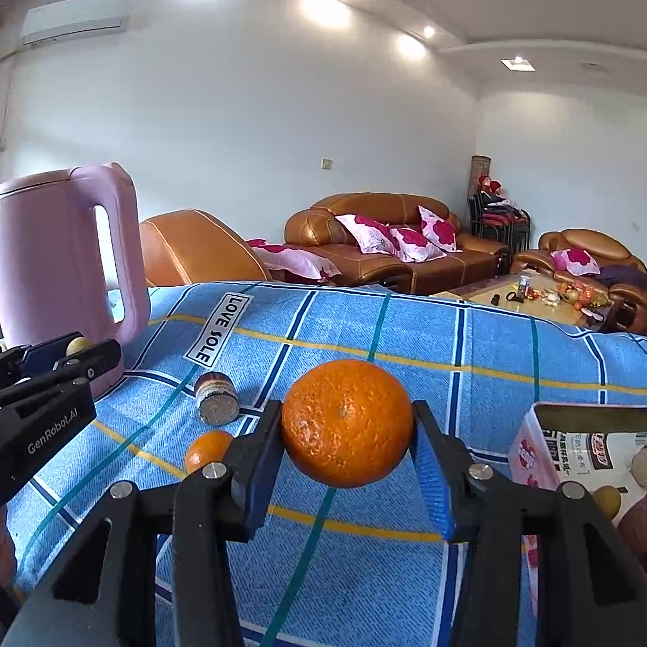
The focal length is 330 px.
Q: Looking at the small orange fruit near [347, 421], how wide is it, in centimetres? Just the number.
A: 4.3
Q: How do the blue checked cloth and the smaller orange near [209, 448] compare, which is closer to the camera?
A: smaller orange
Q: What's the distance between the small orange fruit near [347, 421] and the smaller orange near [209, 448], in centimetres? Just the number.
A: 12.6
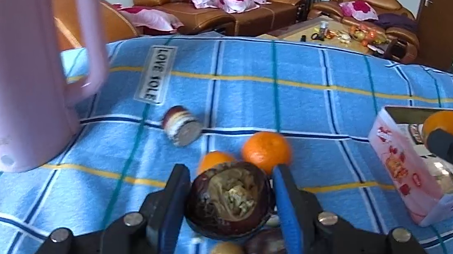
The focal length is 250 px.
Q: Looking at the small can near [181, 125], how wide is it, in centimetres? Just the number.
A: 3.3
Q: What's the distance between the pink kettle near [18, 95] and the orange near [266, 149], in centimetres? Just the number.
A: 23.7
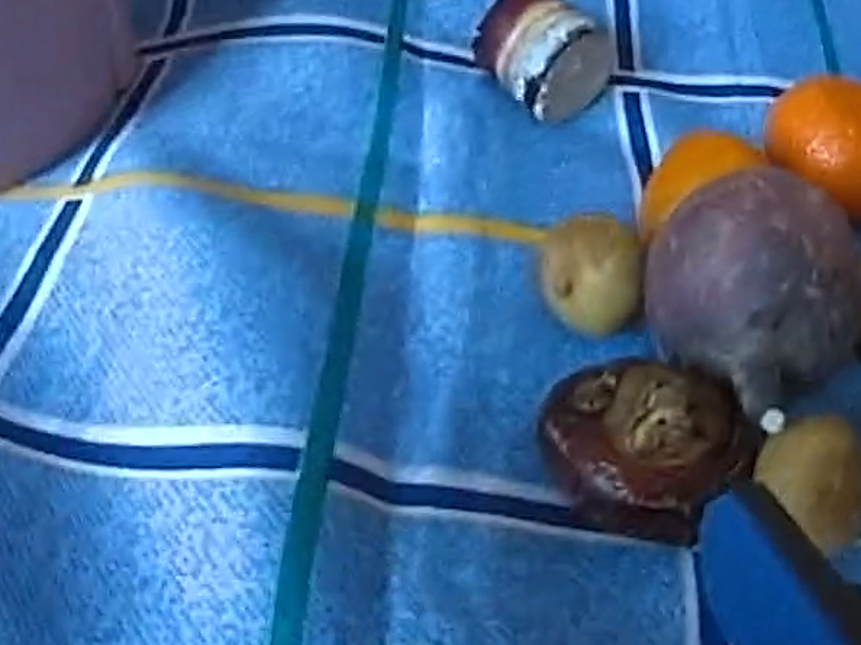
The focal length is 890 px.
Q: What's the distance between the purple fruit near [760, 280] and the small can near [542, 45], in centimetres? Just the number.
A: 11.2
